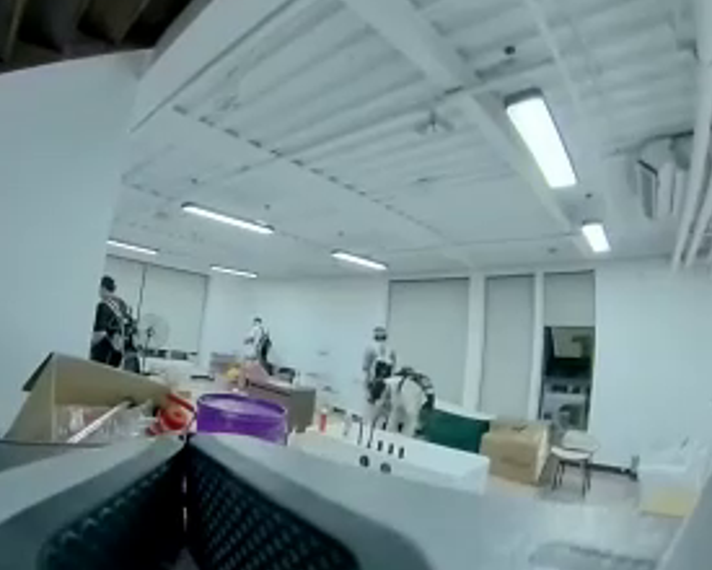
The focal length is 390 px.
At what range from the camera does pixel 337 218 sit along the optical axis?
15.394ft

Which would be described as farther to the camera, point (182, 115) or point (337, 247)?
point (337, 247)

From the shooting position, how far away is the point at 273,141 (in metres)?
2.97

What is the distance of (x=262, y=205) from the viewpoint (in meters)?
4.27

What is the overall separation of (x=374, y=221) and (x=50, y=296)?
381.1cm

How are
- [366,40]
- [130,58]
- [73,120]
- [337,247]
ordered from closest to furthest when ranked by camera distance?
[73,120]
[130,58]
[366,40]
[337,247]

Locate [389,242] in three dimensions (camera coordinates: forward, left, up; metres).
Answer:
(5.384, -0.450, 0.555)

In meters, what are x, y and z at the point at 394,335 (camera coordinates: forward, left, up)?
(5.789, -0.550, -0.703)

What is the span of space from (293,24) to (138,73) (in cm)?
85.4

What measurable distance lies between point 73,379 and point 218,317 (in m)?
4.66

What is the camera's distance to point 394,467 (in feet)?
10.00

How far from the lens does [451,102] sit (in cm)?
209.2

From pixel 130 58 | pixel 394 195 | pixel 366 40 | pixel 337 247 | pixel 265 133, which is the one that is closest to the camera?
pixel 130 58

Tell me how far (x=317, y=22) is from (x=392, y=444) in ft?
10.28

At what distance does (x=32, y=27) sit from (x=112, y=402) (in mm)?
1602

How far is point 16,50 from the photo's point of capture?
102.5 cm

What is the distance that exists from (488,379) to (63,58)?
587.3 centimetres

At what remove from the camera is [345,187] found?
380.9 cm

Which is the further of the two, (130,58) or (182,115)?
(182,115)

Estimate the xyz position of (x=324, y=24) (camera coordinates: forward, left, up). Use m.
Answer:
(1.781, 0.069, 1.303)

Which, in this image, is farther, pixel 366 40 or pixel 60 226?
pixel 366 40

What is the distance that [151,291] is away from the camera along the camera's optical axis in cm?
481.3

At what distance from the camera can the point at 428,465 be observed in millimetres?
2980
